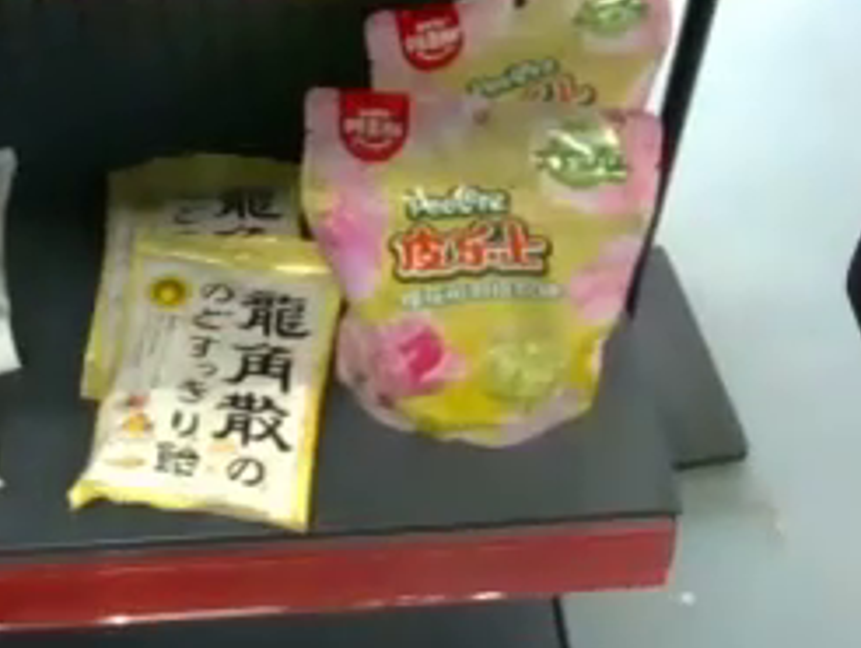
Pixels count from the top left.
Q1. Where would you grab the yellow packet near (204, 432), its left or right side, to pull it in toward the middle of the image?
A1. right

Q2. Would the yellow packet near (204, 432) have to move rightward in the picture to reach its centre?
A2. yes

